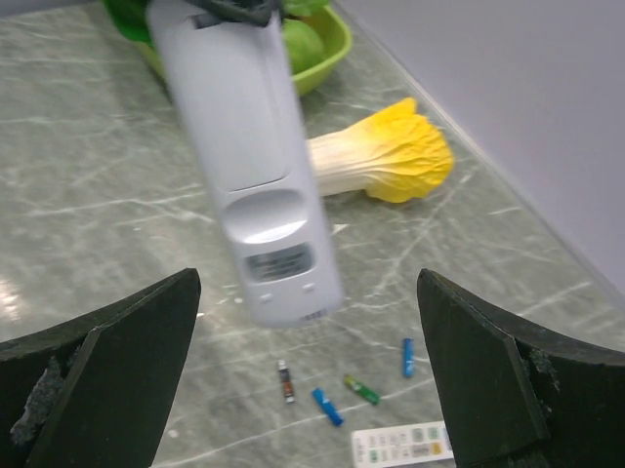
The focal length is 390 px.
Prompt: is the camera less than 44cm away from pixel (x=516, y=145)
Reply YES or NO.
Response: NO

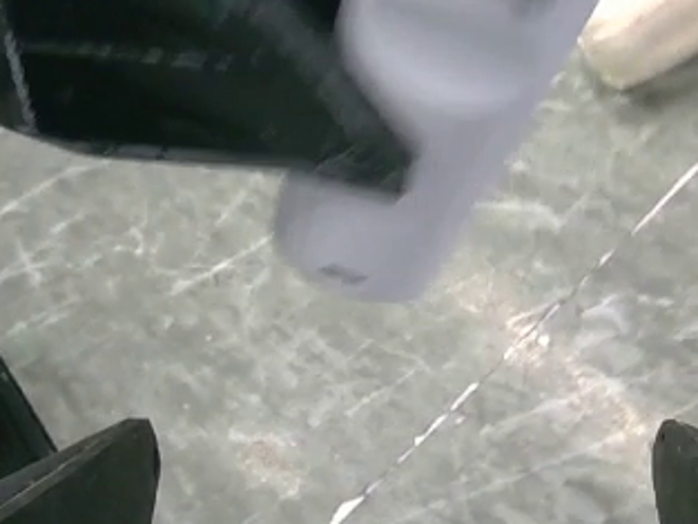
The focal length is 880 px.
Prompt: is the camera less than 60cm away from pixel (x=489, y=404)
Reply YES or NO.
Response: YES

